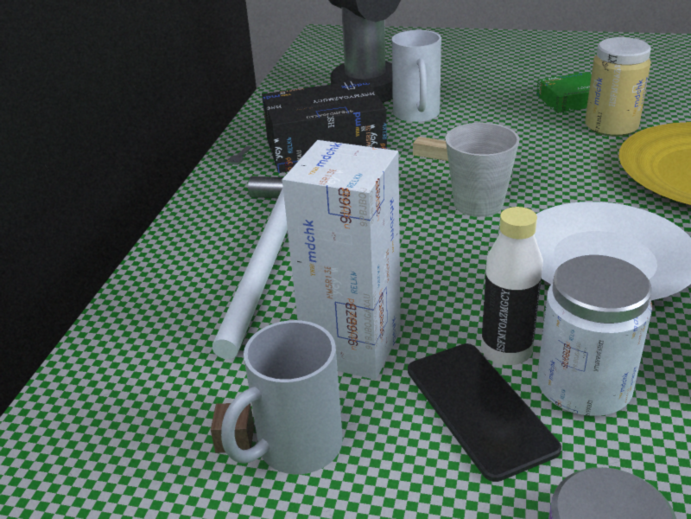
Question: What's the z-distance of the hammer located at (255, 270) from the camera? Give it in inches.
Answer: 32.1 inches.

Question: Is the jar located at (618, 86) more than 20 inches from where the picture was taken? Yes or no?
Answer: Yes.

Question: Depth to the key located at (238, 156), please. Give it in inches.
Answer: 42.3 inches.

Question: Estimate how far the plate located at (616, 239) lies from pixel (520, 517) in the physical scene. Give it in inches.
Answer: 15.6 inches.

